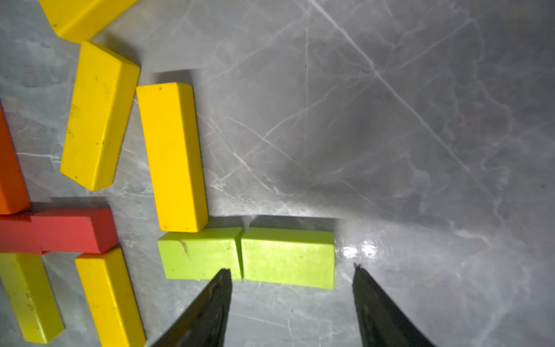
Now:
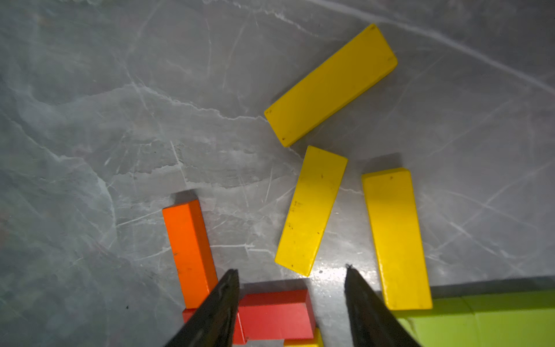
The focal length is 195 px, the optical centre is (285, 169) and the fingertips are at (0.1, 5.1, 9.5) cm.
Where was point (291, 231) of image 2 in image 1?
[72, 139]
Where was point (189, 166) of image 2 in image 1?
out of view
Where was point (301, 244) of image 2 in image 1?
[82, 154]
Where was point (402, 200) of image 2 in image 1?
[171, 118]
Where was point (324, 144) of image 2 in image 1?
[119, 48]
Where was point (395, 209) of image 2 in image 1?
[165, 127]
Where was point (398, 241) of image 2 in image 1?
[170, 164]
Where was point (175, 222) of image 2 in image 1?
out of view
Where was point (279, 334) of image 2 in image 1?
[70, 247]
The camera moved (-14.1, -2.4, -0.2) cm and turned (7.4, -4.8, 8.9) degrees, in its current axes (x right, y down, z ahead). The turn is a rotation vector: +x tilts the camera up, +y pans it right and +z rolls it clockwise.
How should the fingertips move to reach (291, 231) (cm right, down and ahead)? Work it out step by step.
Same point in image 1: (72, 139)
Lens distortion: small
Without the rotation = (72, 139) rotated by (-7.4, 4.8, -8.9) degrees = (105, 195)
Shift in x = 105 - 291 = -186 px
Pixels from centre = 105 - 285 = -180 px
Depth = (focal length * move right - pixels from centre * move ahead) / shift = (195 * (-14.1) - (-180) * (-0.2)) / (-186) = (-2749.5 - 36) / (-186) = -2785.5 / (-186) = 15.0 cm
Right of the camera: about 0.5 cm
Down from the camera: about 4.5 cm
From the fingertips = (right, down, depth) - fingertips = (0.5, 4.5, 15.0) - (0.1, 5.1, 9.5) = (0.4, -0.6, 5.5) cm
Between the fingers? no
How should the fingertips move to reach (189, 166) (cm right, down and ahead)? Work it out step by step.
Same point in image 1: out of view, so can't triangulate
Estimated depth: about 18.1 cm
Right of the camera = (x - centre x) * depth / focal length = (189 - 285) * 18.1 / 195 = -8.9 cm
Down from the camera = (y - centre y) * depth / focal length = (166 - 169) * 18.1 / 195 = -0.3 cm
From the fingertips = (right, down, depth) - fingertips = (-8.9, -0.3, 18.1) - (0.1, 5.1, 9.5) = (-9.0, -5.4, 8.6) cm
Between the fingers? no
